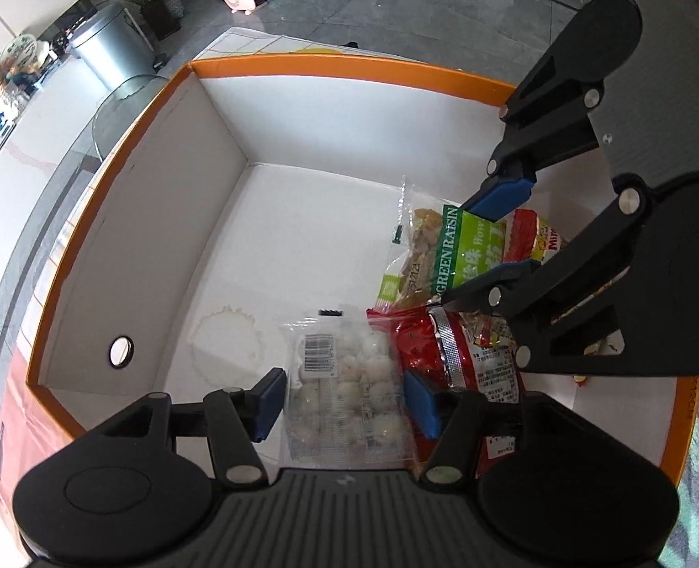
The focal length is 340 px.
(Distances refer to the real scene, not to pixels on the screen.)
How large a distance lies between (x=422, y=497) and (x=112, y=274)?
0.644ft

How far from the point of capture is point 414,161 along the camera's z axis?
0.735 ft

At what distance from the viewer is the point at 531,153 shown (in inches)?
4.87

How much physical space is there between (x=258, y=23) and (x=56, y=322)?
4.850 feet

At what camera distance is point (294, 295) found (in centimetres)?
21.6

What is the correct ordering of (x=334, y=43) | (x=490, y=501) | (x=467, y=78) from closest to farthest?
(x=490, y=501), (x=467, y=78), (x=334, y=43)

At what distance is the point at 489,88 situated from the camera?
14.3cm

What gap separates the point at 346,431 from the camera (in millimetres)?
133

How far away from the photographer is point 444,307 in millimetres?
164

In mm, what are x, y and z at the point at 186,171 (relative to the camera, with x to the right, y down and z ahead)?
(-111, -78, 205)

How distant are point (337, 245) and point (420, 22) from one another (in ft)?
3.957

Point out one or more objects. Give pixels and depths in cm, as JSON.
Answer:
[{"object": "shiny red bag", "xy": [453, 350], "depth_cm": 16.6}, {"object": "box", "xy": [116, 218], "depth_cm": 15.9}]

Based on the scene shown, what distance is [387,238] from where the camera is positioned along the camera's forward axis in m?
0.220

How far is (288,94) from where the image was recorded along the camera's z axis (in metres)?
0.192

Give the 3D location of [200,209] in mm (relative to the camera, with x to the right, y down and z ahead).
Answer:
(-110, -56, 230)

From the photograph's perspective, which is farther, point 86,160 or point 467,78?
point 86,160

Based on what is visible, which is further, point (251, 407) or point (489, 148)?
point (489, 148)

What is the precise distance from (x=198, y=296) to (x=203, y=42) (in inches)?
57.62
